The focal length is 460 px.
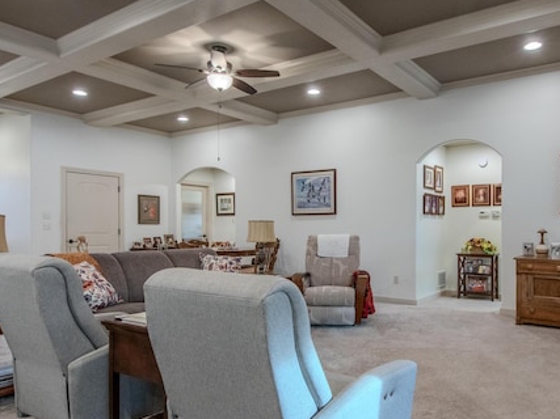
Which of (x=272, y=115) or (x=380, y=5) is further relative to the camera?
(x=272, y=115)

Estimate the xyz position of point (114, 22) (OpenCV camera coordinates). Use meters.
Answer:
(-1.40, -1.61, 4.24)

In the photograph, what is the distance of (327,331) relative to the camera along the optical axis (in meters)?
4.72

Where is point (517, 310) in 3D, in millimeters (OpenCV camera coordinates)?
(2574, 1101, 4681)

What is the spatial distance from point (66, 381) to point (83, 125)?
6.34 meters

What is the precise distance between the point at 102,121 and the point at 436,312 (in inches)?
228

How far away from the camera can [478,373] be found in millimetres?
3209

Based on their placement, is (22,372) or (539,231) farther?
(539,231)

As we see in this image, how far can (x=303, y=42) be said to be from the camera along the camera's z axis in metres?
4.63

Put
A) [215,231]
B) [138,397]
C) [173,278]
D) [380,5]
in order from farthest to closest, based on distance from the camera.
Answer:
[215,231] > [380,5] > [138,397] > [173,278]

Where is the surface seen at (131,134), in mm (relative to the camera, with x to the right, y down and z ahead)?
(-2541, -1298, 8426)

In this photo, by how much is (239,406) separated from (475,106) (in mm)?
5118

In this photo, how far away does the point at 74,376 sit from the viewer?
2.20 metres

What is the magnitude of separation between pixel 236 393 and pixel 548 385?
256 centimetres

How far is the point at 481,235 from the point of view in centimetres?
688

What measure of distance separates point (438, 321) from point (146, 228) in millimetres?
5555

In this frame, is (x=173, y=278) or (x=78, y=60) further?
(x=78, y=60)

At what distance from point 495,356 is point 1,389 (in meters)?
3.54

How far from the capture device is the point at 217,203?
10302 mm

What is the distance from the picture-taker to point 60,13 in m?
4.25

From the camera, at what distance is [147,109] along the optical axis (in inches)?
272

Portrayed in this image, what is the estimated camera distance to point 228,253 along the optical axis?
7.48 meters

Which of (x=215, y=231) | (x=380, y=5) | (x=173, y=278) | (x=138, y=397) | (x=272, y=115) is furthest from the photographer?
(x=215, y=231)
